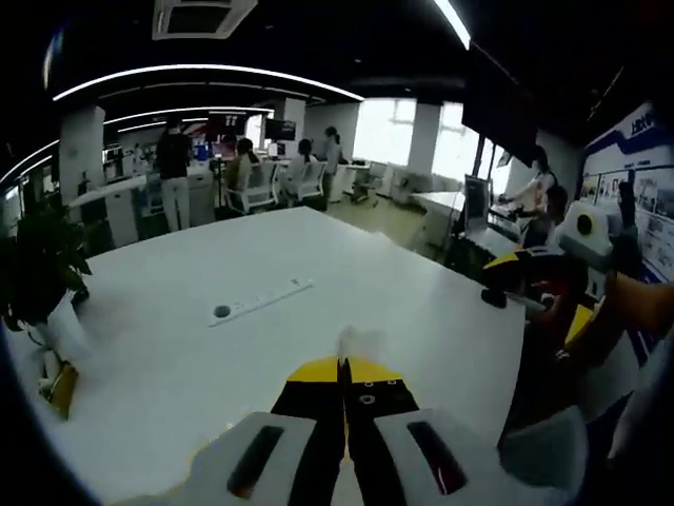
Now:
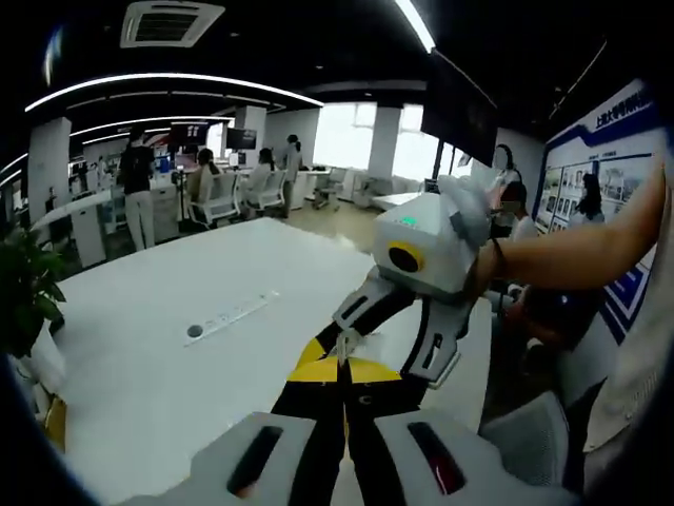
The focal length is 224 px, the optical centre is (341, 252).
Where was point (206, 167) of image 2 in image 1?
[245, 156]
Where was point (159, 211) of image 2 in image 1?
[196, 197]
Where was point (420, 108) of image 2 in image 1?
[460, 106]
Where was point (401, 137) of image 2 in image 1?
[441, 135]
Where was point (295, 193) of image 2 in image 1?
[334, 186]
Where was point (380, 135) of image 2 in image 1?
[420, 132]
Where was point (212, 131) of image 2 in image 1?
[251, 122]
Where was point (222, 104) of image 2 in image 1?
[261, 96]
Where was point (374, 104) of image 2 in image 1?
[413, 101]
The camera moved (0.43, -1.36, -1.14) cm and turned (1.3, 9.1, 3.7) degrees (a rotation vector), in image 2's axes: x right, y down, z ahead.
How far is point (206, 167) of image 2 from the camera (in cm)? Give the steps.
Same point in image 1: (245, 156)
Lens distortion: too large to triangulate
Estimated depth ≈ 204.6 cm
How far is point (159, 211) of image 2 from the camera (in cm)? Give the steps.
Same point in image 1: (196, 197)
Lens distortion: too large to triangulate
Estimated depth ≈ 211.2 cm
